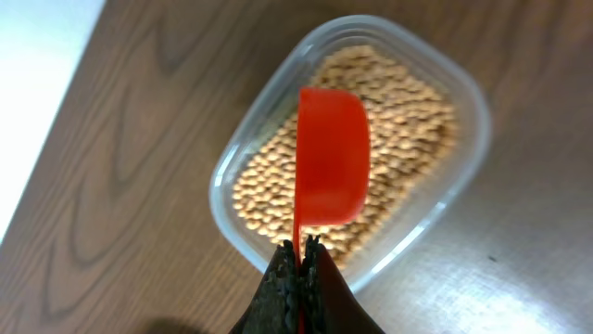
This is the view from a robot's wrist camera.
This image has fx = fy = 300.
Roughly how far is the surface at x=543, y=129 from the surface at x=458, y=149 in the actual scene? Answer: In the real scene, the surface at x=543, y=129 and the surface at x=458, y=149 are separated by 0.09 meters, point to point.
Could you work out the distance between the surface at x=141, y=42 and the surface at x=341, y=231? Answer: The surface at x=141, y=42 and the surface at x=341, y=231 are 0.25 meters apart.
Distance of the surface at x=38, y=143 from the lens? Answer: The estimated depth of the surface at x=38, y=143 from the camera is 0.33 meters.
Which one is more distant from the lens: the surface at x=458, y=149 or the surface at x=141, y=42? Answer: Measured from the camera, the farther of the surface at x=458, y=149 and the surface at x=141, y=42 is the surface at x=141, y=42.
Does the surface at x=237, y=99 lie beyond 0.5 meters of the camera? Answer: no
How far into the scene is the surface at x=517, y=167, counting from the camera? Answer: The camera's distance to the surface at x=517, y=167 comes out to 0.21 meters.
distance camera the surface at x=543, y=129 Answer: The surface at x=543, y=129 lies at roughly 0.20 meters from the camera.
